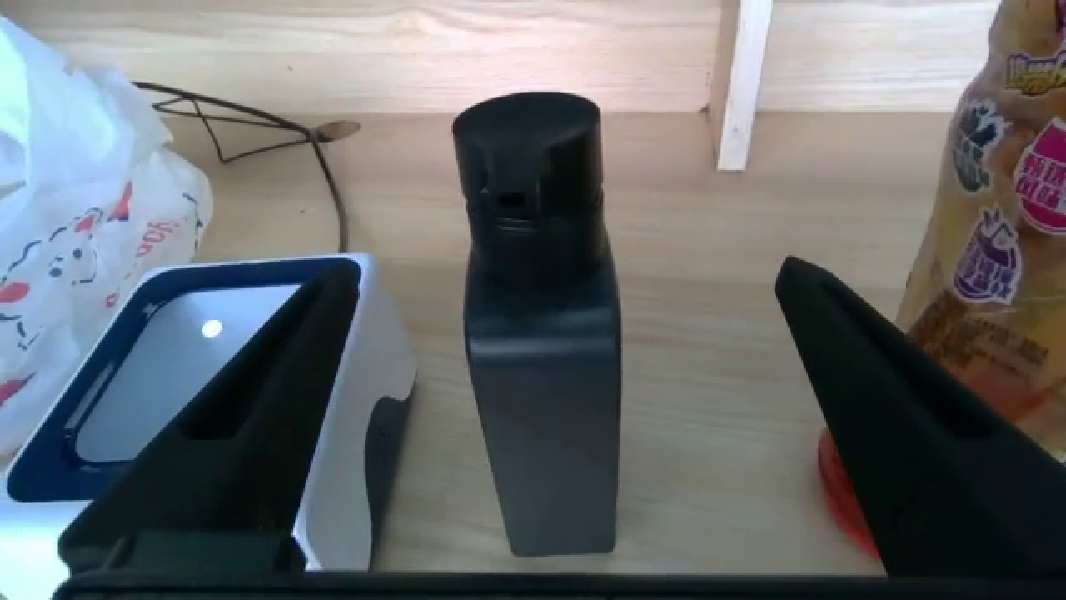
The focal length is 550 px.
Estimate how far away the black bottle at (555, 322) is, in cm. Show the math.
Real span ≈ 3.4 cm
Edges: (463, 328), (619, 319)
Span in the image = √((619 - 463)² + (328 - 319)²) = 156 px
Depth = focal length · real span / span in the image = 550 · 3.4 / 156 = 12.0 cm
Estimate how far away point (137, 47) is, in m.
0.575
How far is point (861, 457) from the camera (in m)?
0.093
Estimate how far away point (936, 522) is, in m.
0.075
